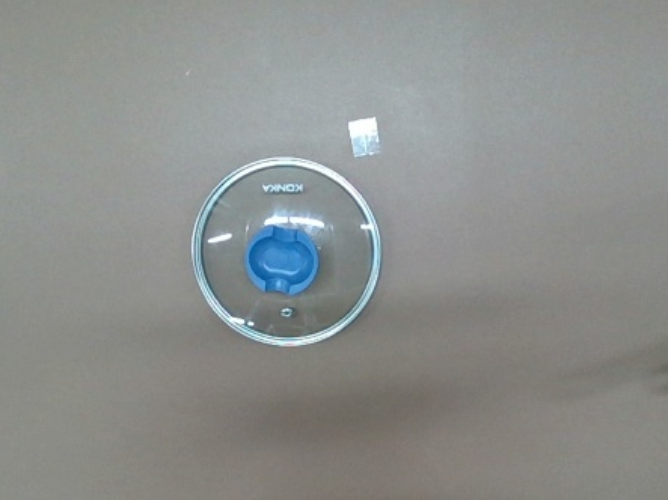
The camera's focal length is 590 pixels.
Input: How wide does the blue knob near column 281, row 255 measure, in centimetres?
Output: 6.0 centimetres
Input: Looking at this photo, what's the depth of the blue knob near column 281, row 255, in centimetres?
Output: 49.1 centimetres
